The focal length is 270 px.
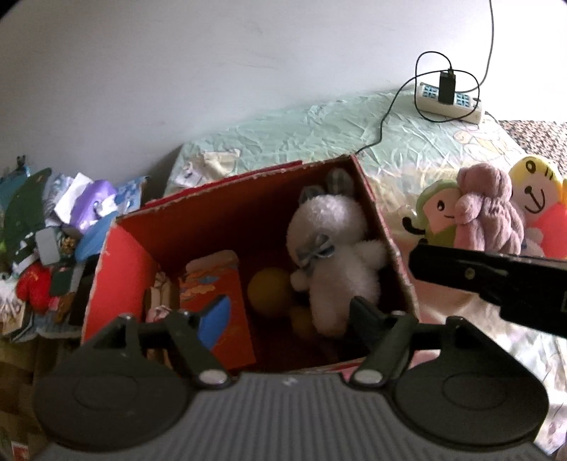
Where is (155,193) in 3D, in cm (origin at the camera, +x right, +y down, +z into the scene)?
(-39.5, -12.4, 68.4)

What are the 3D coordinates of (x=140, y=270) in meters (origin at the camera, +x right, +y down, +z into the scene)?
(-0.198, 0.044, 0.302)

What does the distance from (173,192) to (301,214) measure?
0.361 m

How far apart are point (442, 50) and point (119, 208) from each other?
0.881 metres

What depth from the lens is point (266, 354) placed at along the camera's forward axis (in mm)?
264

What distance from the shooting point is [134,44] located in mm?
385

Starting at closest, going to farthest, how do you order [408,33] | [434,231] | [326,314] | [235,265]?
1. [326,314]
2. [434,231]
3. [235,265]
4. [408,33]

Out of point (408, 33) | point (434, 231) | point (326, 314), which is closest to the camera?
point (326, 314)

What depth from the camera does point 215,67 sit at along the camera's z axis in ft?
1.577

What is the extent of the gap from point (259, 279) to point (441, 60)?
684 millimetres

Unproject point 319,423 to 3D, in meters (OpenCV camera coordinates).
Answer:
(0.005, 0.037, 0.042)

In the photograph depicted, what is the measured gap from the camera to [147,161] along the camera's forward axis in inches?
24.98

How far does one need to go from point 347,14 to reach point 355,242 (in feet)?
1.722

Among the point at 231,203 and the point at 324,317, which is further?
the point at 231,203

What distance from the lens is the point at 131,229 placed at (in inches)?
11.29

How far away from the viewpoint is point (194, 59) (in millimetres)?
453

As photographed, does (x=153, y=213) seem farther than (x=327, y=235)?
Yes

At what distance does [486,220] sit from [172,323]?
26.8 centimetres

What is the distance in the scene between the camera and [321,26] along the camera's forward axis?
0.432 meters

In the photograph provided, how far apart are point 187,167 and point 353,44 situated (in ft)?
1.528

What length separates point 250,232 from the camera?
314mm

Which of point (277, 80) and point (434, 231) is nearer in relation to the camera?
point (434, 231)

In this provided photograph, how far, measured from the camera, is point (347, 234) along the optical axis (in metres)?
0.207
